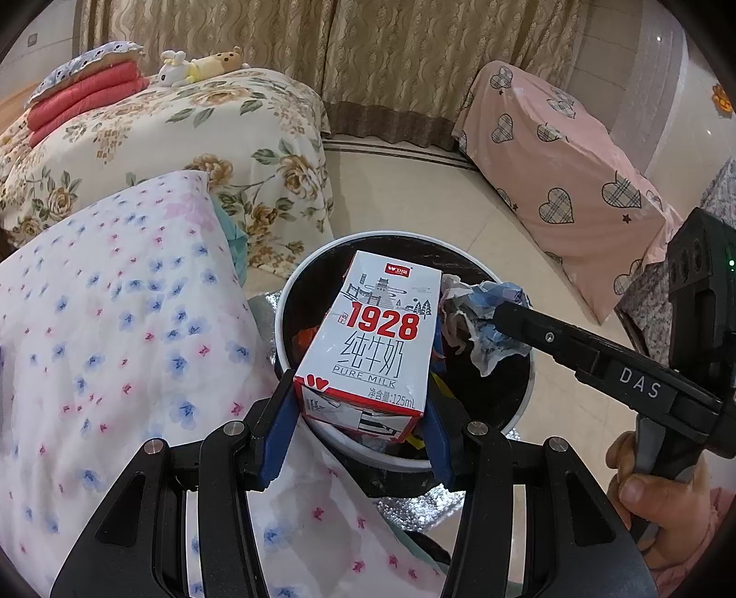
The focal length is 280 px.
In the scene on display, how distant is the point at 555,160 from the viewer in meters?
1.016

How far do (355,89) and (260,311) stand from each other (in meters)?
1.647

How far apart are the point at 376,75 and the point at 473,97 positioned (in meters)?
0.656

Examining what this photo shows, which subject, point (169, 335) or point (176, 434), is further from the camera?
point (169, 335)

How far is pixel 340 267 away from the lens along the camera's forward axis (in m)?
0.248

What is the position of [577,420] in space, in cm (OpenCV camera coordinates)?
(70.8, 39.9, 69.5)

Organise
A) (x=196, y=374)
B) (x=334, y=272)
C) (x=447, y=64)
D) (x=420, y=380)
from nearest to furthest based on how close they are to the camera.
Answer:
(x=420, y=380)
(x=196, y=374)
(x=334, y=272)
(x=447, y=64)

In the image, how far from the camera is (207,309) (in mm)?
151

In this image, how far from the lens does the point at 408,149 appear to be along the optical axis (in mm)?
1701

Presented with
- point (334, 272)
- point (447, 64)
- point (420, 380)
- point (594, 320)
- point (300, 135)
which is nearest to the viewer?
point (420, 380)

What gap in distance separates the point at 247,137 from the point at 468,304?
691 millimetres

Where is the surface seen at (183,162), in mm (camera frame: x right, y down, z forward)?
(-476, -359, 565)

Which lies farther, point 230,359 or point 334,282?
point 334,282

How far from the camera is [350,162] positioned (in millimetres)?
1407

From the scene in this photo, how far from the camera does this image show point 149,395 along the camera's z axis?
4.35 inches

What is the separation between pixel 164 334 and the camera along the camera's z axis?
0.134 metres

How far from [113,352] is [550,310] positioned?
48.46 inches

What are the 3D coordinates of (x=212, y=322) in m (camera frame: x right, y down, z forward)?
(-0.089, 0.013, 0.146)

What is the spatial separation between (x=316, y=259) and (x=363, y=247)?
0.160 feet

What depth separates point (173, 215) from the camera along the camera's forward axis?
0.197 meters

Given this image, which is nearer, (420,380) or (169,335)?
(420,380)

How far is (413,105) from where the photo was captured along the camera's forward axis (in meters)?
1.559

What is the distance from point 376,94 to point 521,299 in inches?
73.12
